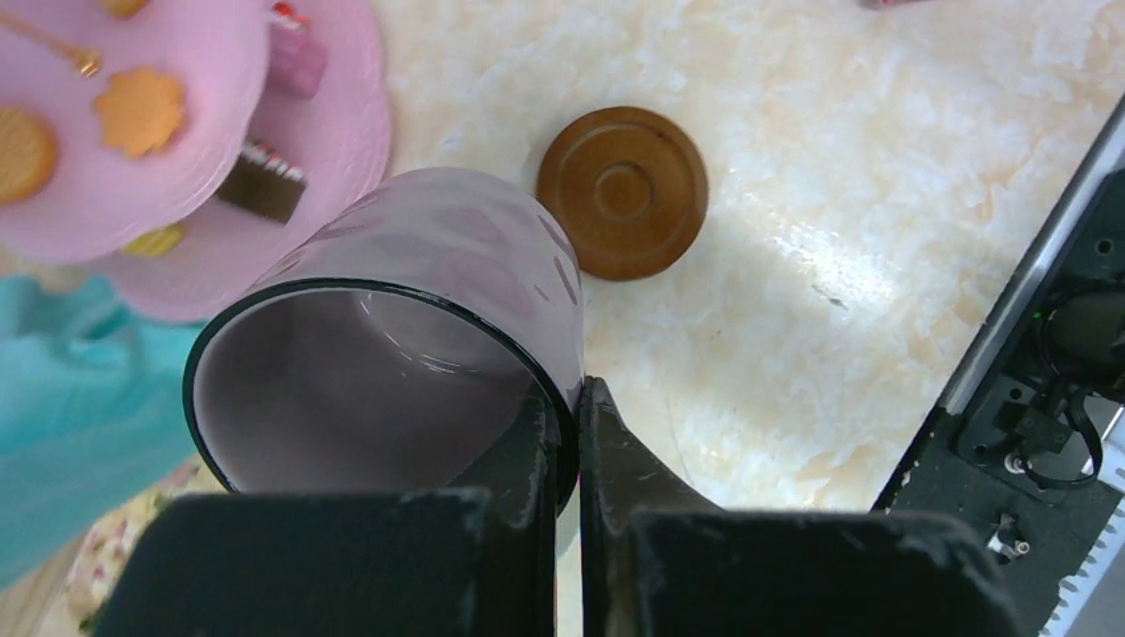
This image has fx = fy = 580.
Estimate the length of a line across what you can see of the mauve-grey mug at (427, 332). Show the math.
Physical size ≈ 7.9 cm
Endpoints: (206, 326), (580, 337)
Size in pixels = √((580 - 206)² + (337 - 326)²) = 374 px
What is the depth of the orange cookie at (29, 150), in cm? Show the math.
Physical size ≈ 4.1 cm
Endpoints: (29, 113), (29, 197)
Size in pixels = 197 - 113 = 84 px
Depth = focal length × physical size / size in pixels = 580 × 4.1 / 84 = 28.3 cm
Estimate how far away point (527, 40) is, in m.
0.374
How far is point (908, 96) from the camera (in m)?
0.354
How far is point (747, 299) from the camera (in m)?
0.366
